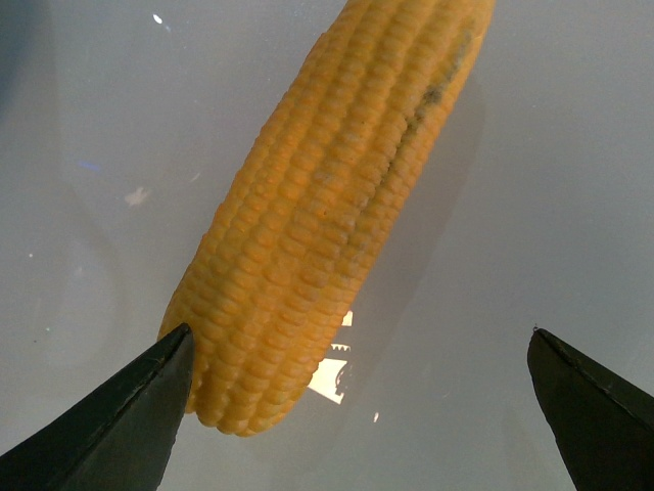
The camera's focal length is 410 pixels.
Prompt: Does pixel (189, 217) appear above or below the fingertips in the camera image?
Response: Above.

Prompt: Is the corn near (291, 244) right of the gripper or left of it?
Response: Left.

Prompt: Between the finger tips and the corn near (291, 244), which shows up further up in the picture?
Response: The corn near (291, 244).

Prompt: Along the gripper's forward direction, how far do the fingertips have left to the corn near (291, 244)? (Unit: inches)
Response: ~0.4 in.

